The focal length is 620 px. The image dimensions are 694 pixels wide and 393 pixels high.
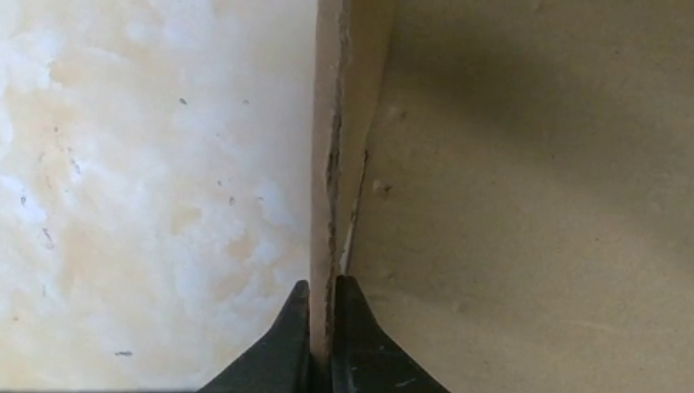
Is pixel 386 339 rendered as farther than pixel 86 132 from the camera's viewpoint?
No

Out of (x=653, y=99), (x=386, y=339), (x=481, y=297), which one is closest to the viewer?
(x=386, y=339)

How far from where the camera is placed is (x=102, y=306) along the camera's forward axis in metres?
0.187

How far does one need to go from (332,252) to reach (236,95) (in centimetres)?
4.7

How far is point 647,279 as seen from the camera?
0.140m

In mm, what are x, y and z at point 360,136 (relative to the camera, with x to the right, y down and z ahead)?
(3, -14, 145)

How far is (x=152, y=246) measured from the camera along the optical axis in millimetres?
176

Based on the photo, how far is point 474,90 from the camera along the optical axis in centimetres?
13.9

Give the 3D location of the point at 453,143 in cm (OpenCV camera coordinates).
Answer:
(2.4, -1.2, 14.3)

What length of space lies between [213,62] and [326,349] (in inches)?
3.45

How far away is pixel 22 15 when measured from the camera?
0.168 m

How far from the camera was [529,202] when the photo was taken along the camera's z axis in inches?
5.61

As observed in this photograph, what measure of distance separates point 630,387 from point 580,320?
0.80 inches

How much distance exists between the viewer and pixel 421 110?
0.143 metres

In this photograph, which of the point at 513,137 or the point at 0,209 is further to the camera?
the point at 0,209

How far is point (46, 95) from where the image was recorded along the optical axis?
0.173m

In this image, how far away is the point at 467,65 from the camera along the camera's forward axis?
5.44 inches

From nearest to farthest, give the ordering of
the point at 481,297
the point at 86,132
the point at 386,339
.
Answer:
the point at 386,339, the point at 481,297, the point at 86,132

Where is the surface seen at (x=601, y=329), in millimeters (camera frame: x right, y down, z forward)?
(60, 31, 145)

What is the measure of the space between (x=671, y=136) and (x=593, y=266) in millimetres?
33

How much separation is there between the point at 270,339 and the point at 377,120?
0.209 feet

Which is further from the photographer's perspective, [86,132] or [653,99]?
[86,132]

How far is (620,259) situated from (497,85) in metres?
0.048
